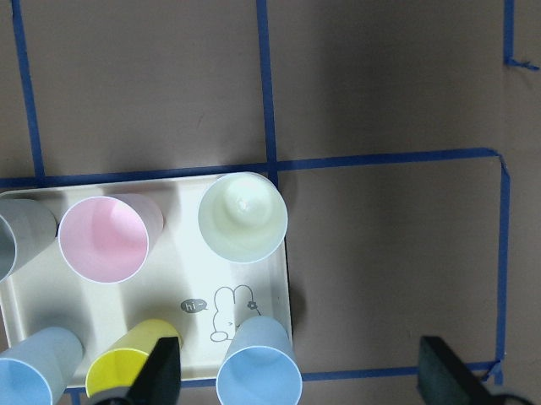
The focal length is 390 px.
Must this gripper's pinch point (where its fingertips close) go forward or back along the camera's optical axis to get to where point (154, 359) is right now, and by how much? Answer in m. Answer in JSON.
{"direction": "back", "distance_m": 0.035}

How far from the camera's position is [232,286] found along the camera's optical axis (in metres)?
0.42

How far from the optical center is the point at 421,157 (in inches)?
15.83

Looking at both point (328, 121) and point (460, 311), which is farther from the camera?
point (460, 311)

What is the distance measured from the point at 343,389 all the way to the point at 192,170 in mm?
299

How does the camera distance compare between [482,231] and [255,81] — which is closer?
[255,81]

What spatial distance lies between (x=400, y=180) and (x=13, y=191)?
398mm

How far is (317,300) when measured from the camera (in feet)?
1.41

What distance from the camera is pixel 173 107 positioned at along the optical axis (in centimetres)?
39.4

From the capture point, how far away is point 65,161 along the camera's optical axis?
40.3 cm

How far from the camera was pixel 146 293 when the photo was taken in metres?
0.42

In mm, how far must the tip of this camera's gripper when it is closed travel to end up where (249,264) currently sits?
264

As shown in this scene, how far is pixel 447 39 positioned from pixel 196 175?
28.2cm

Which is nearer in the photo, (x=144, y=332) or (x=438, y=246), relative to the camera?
(x=144, y=332)

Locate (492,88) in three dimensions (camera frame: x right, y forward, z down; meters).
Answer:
(0.219, 0.391, -0.116)

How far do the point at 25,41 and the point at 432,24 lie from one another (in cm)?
39.8

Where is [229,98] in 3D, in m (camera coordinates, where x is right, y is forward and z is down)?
(-0.043, 0.393, -0.106)

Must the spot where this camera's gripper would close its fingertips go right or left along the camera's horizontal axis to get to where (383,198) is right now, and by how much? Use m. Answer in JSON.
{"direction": "right", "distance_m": 0.103}

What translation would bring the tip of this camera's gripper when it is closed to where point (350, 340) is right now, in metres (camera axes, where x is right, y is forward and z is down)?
(0.074, 0.276, 0.094)

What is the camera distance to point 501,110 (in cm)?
39.4

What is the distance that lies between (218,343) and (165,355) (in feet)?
1.07

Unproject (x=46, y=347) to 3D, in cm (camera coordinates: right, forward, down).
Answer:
(-22.2, 38.3, 14.1)

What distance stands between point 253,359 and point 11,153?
33.5 centimetres

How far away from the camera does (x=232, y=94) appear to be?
0.39 metres

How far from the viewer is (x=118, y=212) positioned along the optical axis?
40.2 cm
